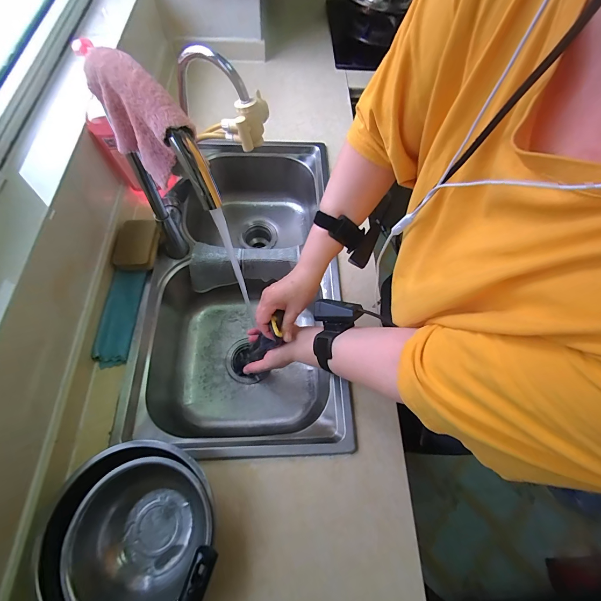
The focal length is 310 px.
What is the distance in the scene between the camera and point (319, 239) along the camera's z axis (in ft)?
1.521

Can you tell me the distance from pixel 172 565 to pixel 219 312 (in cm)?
49.2

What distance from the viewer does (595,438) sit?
0.168 metres

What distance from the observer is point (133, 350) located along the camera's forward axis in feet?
1.847

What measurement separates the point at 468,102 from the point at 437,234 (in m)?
0.123

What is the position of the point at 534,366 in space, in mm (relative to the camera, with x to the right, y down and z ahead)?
(147, 41, 192)

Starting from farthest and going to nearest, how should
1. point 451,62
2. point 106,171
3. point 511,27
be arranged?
point 106,171 > point 451,62 > point 511,27

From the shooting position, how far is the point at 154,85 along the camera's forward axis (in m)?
0.291

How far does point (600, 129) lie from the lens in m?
0.180

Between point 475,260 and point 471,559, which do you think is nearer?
point 475,260

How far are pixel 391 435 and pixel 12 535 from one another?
554mm

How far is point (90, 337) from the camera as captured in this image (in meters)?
0.537

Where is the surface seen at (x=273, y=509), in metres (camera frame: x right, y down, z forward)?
(-0.042, 0.327, 0.481)

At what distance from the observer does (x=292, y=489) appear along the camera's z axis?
494 millimetres

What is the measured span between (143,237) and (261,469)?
1.623ft

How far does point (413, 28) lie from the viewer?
0.281m

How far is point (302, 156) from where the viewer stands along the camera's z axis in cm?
82.2

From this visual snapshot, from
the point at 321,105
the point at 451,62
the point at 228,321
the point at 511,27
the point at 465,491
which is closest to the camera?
the point at 511,27

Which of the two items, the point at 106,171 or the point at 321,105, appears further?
the point at 321,105

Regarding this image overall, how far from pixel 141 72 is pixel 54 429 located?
1.612ft

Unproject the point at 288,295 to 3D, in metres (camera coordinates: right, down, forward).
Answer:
(-0.019, -0.008, 0.473)

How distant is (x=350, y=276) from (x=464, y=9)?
17.78 inches

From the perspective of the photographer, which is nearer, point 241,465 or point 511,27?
point 511,27
